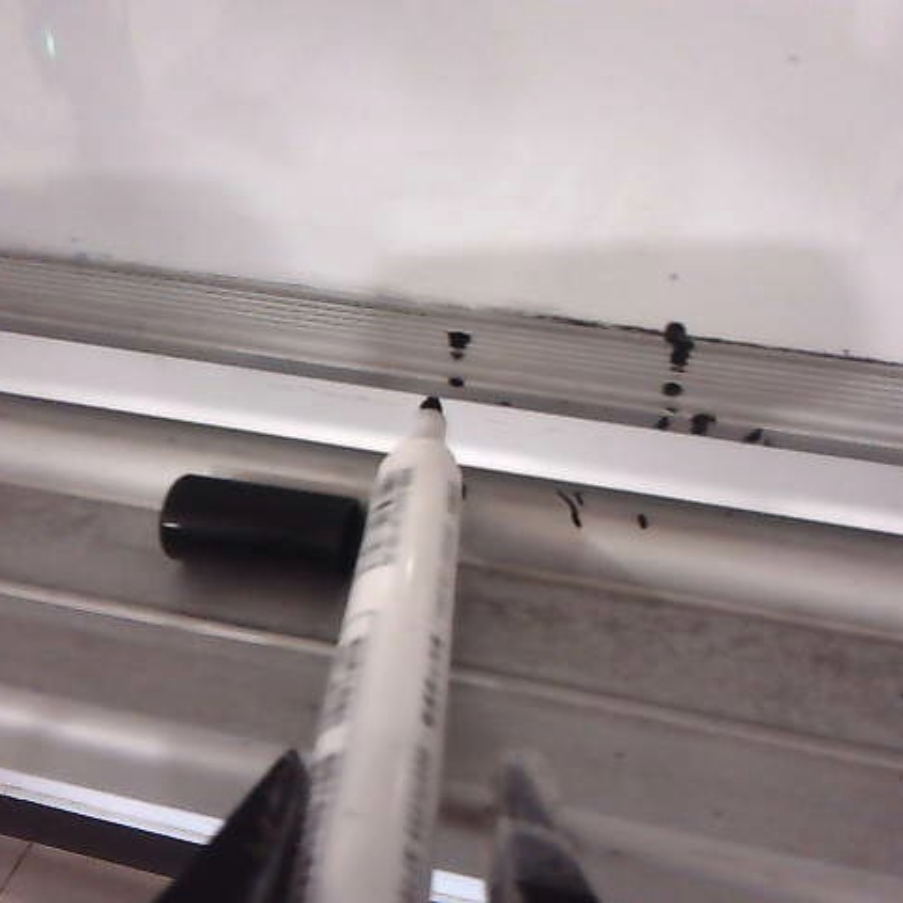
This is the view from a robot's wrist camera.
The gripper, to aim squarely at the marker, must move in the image up.
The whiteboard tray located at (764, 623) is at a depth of fourteen centimetres.
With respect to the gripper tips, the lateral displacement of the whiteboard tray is six centimetres to the right.
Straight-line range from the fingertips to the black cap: six centimetres.
